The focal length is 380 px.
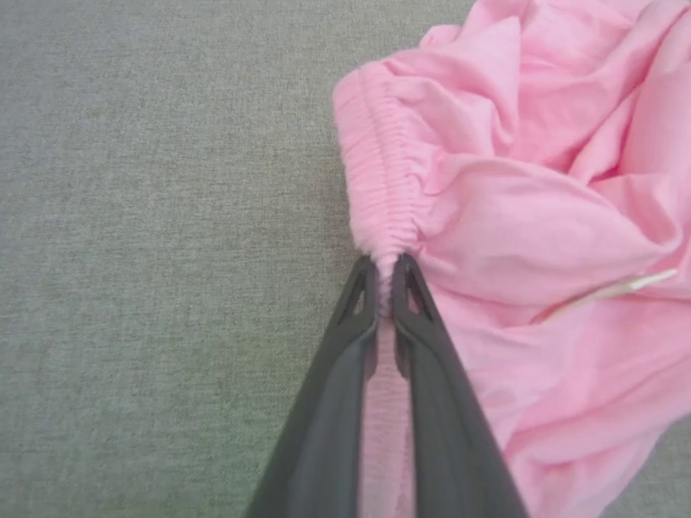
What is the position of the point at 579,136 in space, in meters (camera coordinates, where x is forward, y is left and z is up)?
(0.126, -0.084, 0.044)

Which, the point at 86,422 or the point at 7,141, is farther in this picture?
the point at 7,141

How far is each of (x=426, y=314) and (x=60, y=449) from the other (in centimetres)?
12.8

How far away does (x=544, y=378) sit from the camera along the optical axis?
102 millimetres

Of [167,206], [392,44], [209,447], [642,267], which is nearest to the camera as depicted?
[642,267]

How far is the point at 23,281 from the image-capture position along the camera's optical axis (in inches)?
5.75

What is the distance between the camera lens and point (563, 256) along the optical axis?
0.312 ft

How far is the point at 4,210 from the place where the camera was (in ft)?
0.52

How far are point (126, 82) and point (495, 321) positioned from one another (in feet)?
0.65

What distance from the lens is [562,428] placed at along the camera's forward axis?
0.11m

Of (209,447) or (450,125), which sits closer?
(450,125)

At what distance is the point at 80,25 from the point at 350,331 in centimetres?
24.0

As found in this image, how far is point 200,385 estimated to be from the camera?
0.13 m

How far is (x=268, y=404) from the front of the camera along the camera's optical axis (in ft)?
0.42

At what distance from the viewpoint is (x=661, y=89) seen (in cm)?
11.2

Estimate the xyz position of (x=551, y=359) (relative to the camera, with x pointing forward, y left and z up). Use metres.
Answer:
(0.103, -0.058, -0.028)

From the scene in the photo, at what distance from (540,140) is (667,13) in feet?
0.24

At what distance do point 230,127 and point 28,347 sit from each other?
11.4 cm

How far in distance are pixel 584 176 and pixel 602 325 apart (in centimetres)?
4.9

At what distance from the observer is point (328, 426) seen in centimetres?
6.2

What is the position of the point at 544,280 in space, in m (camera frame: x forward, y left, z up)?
(0.098, -0.054, -0.006)

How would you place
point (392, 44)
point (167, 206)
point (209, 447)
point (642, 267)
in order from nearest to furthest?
point (642, 267)
point (209, 447)
point (167, 206)
point (392, 44)

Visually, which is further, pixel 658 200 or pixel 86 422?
pixel 86 422
